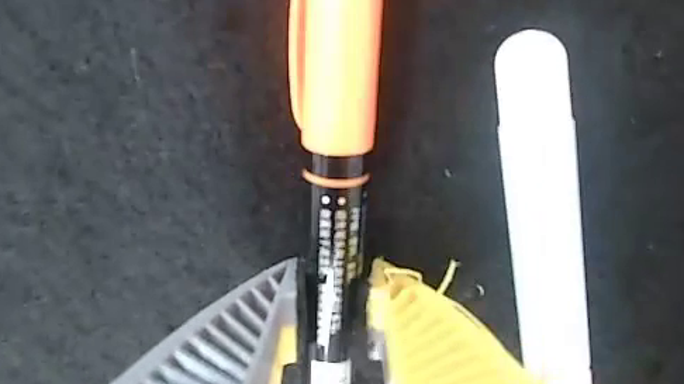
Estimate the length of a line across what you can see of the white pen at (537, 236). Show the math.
Physical size ≈ 1.5 cm
Edge pixels: (508, 238), (581, 234)
Apparent size = sqrt((581 - 508)^2 + (238 - 234)^2) = 73 px
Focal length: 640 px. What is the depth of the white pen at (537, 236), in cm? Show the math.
Depth = focal length * physical size / apparent size = 640 * 1.5 / 73 = 13.2 cm
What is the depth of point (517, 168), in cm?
12.9
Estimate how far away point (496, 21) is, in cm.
11.9
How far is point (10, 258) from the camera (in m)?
0.143
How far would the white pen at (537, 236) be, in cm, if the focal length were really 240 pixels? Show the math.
Depth = focal length * physical size / apparent size = 240 * 1.5 / 73 = 4.9 cm
